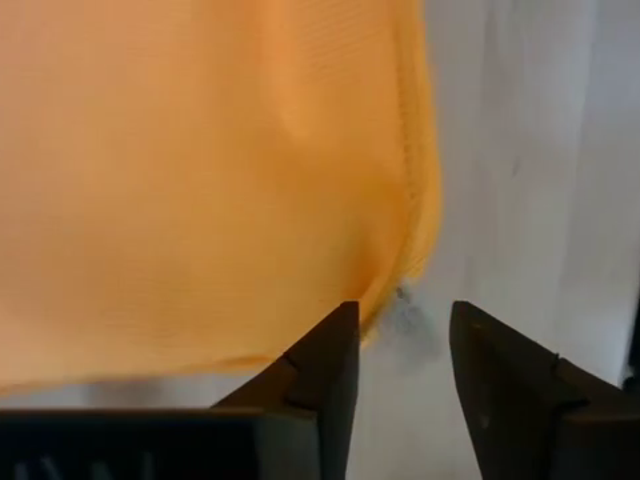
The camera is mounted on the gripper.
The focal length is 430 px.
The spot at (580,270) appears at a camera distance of 0.179 m.
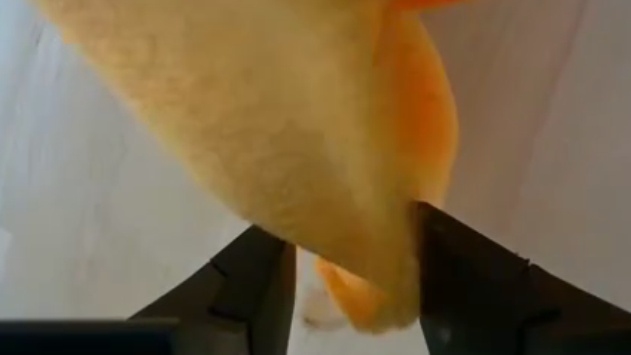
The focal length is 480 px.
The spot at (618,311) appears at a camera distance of 0.064 m.
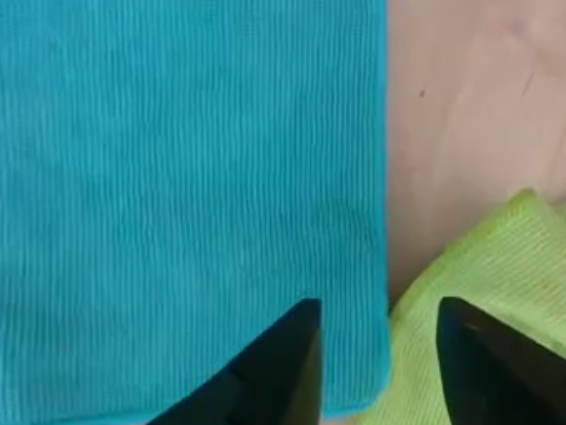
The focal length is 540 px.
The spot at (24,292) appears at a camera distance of 0.188 m.
